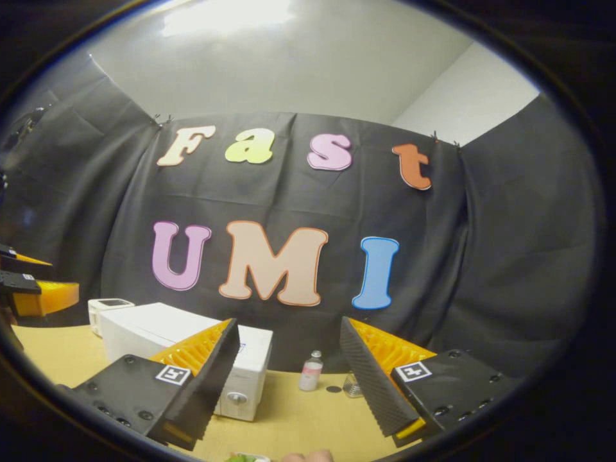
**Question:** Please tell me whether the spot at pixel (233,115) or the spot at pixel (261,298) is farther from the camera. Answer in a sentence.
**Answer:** The spot at pixel (233,115) is the farther one.

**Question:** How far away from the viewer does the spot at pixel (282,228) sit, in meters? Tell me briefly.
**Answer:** Estimated at 0.742 meters.

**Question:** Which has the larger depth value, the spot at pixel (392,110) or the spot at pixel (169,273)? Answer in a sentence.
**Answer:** It would be the spot at pixel (392,110).

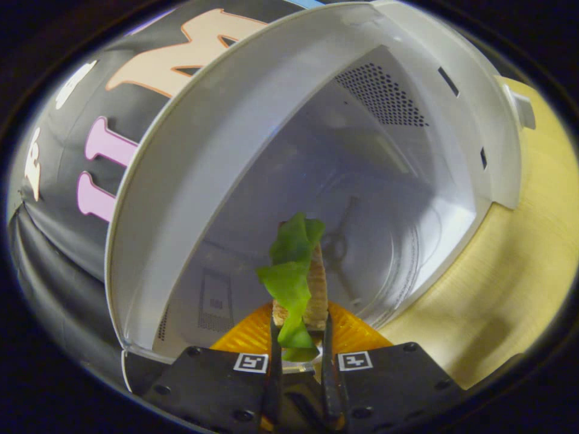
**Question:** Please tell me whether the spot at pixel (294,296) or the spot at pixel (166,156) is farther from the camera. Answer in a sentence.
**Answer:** The spot at pixel (294,296) is the farther one.

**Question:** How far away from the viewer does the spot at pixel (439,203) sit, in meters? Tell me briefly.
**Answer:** Estimated at 0.160 meters.

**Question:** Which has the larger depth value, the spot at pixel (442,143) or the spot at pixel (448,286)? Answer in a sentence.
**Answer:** It would be the spot at pixel (448,286).

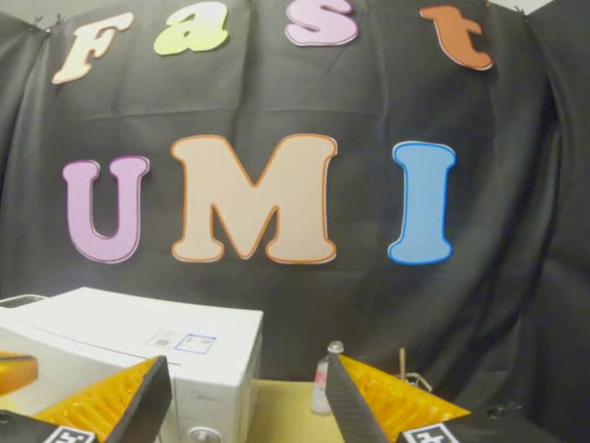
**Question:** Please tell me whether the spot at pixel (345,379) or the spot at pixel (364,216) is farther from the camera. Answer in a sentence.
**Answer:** The spot at pixel (364,216) is the farther one.

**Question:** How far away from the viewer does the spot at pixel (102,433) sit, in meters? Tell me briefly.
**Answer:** Estimated at 0.064 meters.

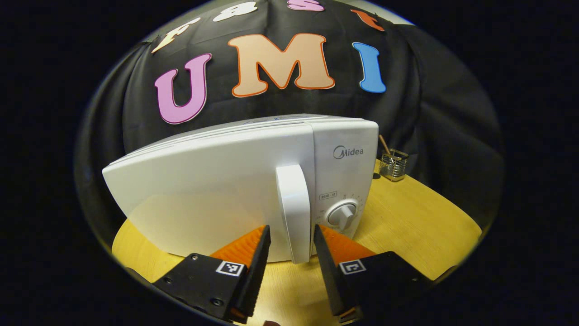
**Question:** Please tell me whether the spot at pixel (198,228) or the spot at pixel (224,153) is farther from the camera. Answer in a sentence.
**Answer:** The spot at pixel (198,228) is the farther one.

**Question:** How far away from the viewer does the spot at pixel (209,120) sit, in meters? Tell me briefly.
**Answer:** Estimated at 0.418 meters.

